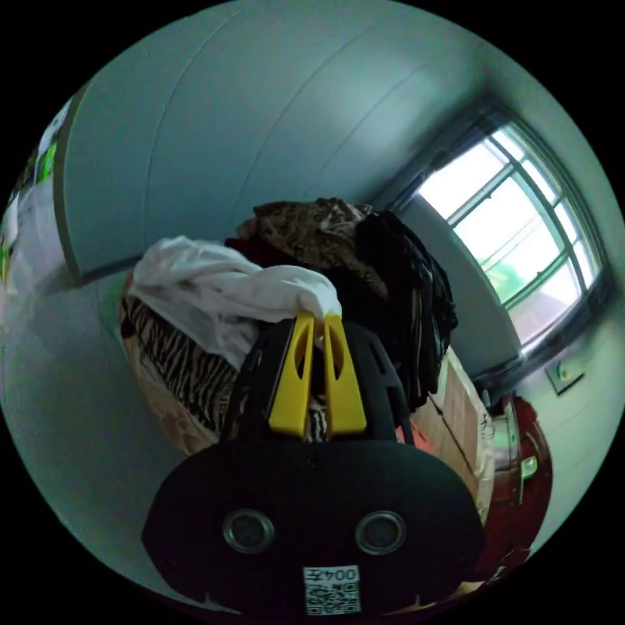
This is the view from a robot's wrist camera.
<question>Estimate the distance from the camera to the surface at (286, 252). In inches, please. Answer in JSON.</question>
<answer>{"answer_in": 28.0}</answer>
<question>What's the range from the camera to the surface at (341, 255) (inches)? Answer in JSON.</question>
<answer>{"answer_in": 27.4}</answer>
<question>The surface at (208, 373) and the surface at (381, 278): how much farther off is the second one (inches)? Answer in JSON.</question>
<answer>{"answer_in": 13.0}</answer>
